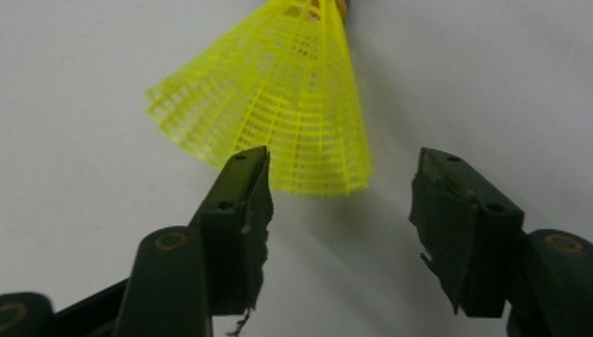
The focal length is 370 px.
Is the point at 231,276 at a shallower depth than the point at 98,269?
yes

How far does the camera sit from the point at 503,91, in inches? Round it.
5

What's the as-the-crow-flies distance from the point at 446,279 to the point at 477,77, in inches? Round it.
3

Tell which is farther away: the point at 564,11 or the point at 446,279.
point at 564,11

closest to cam between the point at 110,315 and the point at 477,77?
point at 110,315

